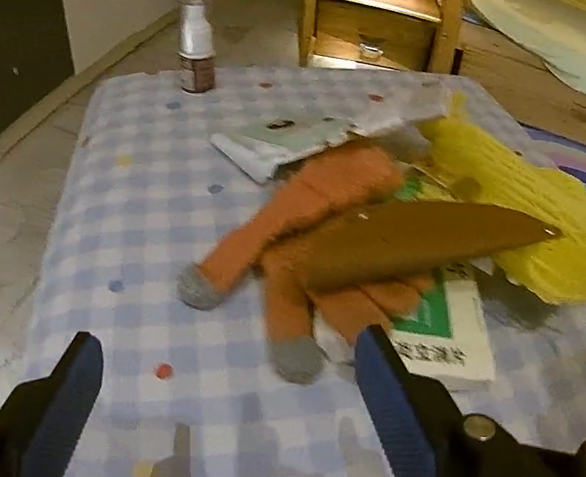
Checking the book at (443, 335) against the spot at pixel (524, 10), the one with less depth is the book at (443, 335).
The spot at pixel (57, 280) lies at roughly 259 millimeters from the camera.
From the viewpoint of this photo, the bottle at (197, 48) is 389 millimeters away.
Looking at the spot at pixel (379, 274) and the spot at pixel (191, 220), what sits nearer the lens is the spot at pixel (379, 274).
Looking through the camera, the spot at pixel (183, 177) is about 330 millimeters away.
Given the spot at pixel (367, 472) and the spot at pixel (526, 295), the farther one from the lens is the spot at pixel (526, 295).
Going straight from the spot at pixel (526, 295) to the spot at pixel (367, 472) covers 167 millimeters.
